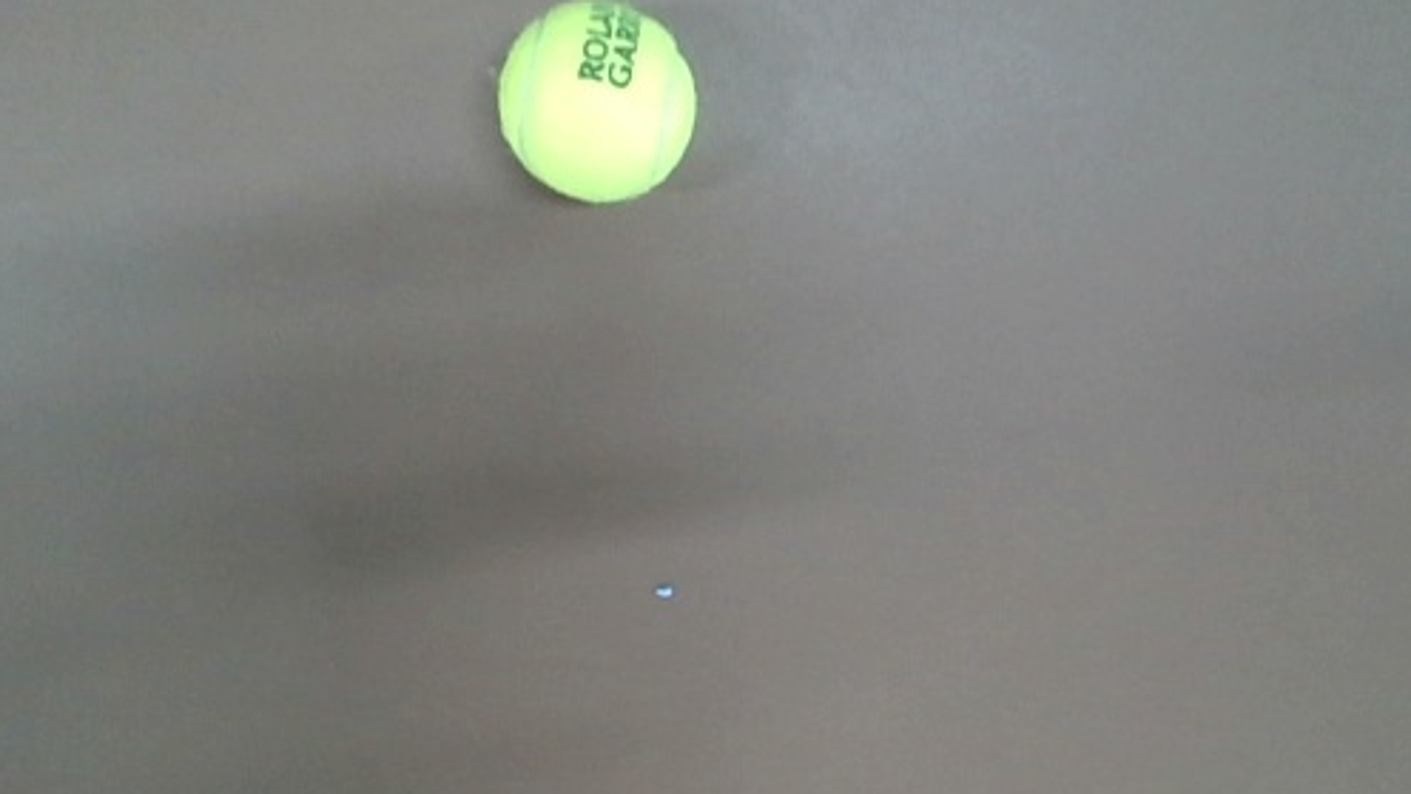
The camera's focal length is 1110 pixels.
Planning a pinch grasp on the tennis ball near (598, 86): how wide is it?
=> 6.6 cm
